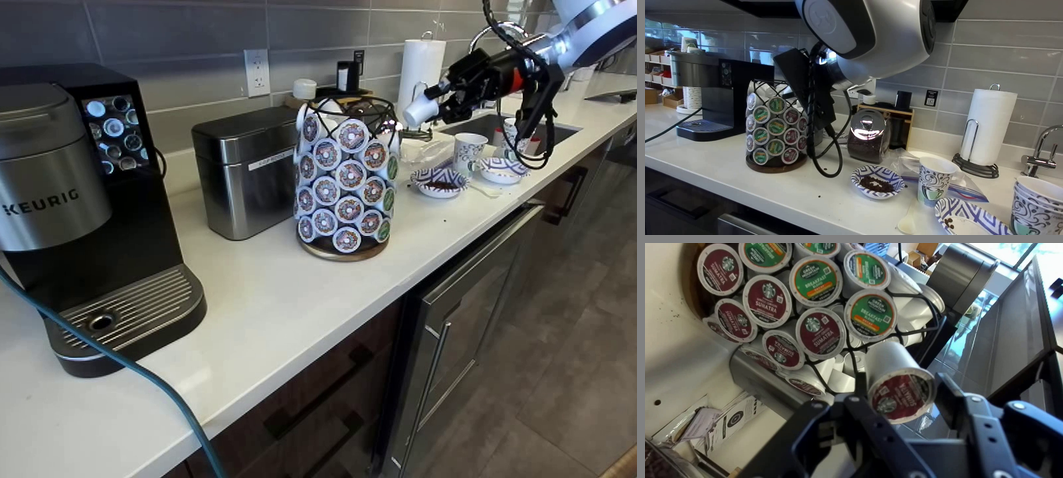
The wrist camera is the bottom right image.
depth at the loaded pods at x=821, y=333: 9 inches
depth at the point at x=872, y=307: 9 inches
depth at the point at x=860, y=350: 9 inches
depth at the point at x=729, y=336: 11 inches
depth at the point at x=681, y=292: 11 inches
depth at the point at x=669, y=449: 14 inches
